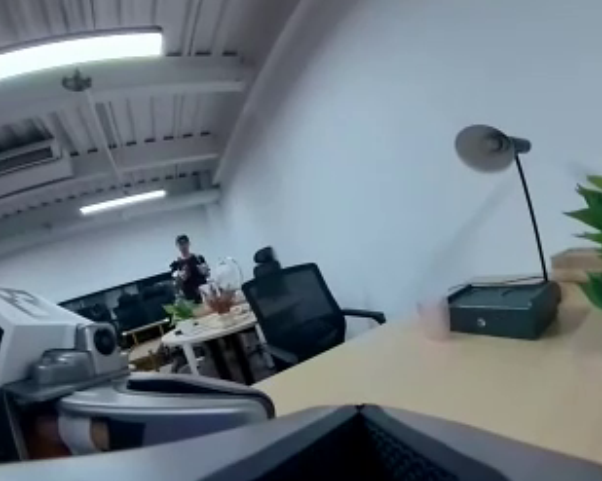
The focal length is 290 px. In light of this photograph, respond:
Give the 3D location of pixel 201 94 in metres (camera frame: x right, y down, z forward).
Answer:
(-1.077, -1.530, 2.995)

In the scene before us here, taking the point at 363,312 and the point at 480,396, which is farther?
the point at 363,312

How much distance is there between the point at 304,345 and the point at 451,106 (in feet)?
4.24

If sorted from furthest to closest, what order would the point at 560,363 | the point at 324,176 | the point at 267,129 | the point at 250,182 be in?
the point at 250,182 > the point at 267,129 > the point at 324,176 > the point at 560,363

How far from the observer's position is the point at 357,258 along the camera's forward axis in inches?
70.38

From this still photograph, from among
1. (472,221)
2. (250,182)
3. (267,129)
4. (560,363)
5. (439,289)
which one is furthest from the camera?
(250,182)

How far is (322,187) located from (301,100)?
25.39 inches

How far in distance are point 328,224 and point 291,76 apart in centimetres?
112.4

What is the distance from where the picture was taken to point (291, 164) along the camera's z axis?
2.33 m

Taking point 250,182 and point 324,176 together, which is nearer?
point 324,176

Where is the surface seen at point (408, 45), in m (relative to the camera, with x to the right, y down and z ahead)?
(0.426, -0.863, 1.112)

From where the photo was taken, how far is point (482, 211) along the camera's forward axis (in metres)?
0.97

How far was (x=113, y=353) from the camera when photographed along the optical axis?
17.7 centimetres

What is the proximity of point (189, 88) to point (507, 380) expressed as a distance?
284.6 centimetres

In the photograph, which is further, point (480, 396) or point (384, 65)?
point (384, 65)

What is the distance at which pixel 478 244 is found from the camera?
1.01 metres

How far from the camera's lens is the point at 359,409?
0.09 m

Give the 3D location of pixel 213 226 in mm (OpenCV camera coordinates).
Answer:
(-1499, -241, 5086)

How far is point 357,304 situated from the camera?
188.9 cm

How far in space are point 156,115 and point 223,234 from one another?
2213mm

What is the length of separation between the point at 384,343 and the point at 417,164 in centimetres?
86.3

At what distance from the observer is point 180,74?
2284 millimetres

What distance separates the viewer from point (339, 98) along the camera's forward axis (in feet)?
5.31
